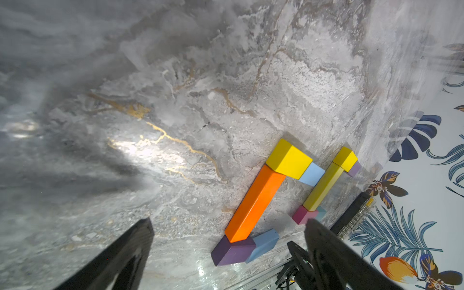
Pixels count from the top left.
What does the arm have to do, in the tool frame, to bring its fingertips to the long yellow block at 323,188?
Right: 163 mm; down: 109 mm; forward: 148 mm.
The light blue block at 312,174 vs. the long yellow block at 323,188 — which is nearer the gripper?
The light blue block.
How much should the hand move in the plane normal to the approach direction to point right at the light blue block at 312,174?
Right: 111 mm; down: 48 mm.
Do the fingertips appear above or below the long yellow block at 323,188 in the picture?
Below.
